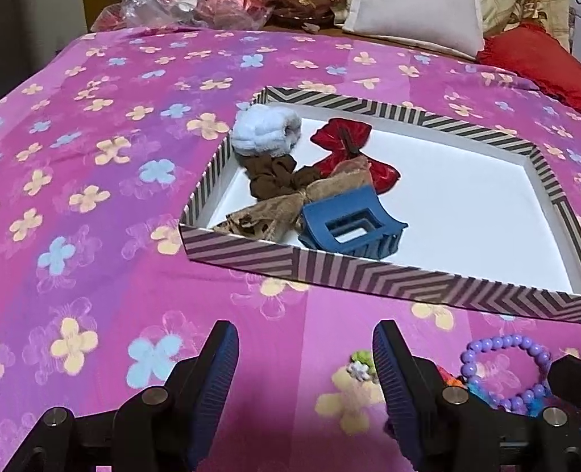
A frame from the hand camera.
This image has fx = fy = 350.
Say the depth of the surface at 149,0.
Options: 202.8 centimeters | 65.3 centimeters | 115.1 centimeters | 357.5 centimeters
65.3 centimeters
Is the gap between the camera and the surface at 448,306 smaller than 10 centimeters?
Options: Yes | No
No
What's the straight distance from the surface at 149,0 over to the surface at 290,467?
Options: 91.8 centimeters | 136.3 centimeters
91.8 centimeters
